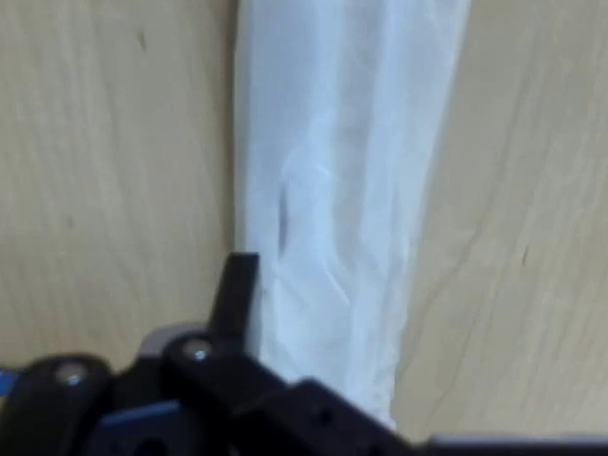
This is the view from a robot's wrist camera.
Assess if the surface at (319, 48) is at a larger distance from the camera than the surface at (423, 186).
no
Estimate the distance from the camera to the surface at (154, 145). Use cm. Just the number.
18.3
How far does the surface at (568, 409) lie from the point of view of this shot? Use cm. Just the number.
25.4
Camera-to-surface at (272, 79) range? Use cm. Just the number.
16.5
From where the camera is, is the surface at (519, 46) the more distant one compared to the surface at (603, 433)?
no
